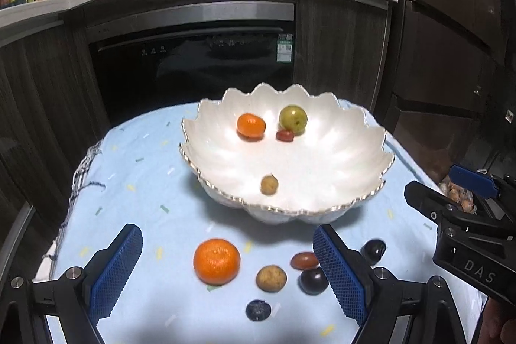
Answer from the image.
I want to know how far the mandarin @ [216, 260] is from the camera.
18.9 cm
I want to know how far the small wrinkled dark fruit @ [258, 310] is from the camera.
16.6 cm
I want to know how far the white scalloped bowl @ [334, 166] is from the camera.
31.0 cm
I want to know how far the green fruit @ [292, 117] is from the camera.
35.0 cm
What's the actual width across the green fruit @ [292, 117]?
4.7 cm
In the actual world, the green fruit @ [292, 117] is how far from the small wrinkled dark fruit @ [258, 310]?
28.3 cm
